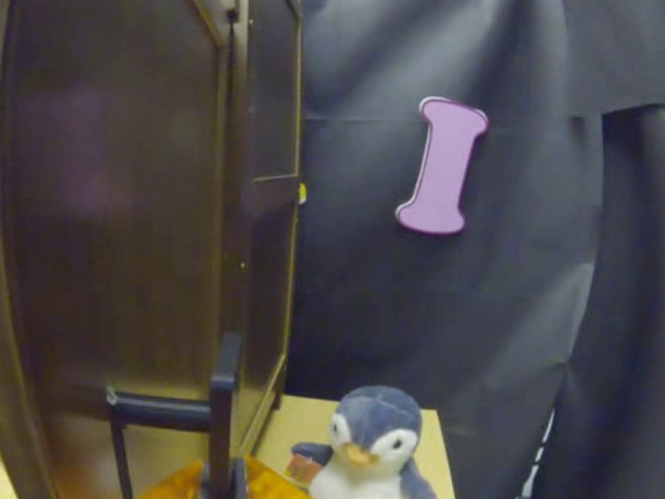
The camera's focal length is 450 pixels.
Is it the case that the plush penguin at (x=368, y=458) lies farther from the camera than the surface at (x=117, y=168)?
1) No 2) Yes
2
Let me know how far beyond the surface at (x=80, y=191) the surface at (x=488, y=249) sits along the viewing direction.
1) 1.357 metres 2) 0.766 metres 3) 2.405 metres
2
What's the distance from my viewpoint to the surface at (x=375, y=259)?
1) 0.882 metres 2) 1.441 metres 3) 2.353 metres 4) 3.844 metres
1
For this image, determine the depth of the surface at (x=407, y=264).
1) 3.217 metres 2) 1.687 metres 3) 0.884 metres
3
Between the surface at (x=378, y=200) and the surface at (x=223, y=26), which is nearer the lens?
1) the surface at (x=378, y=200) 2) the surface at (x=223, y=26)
2
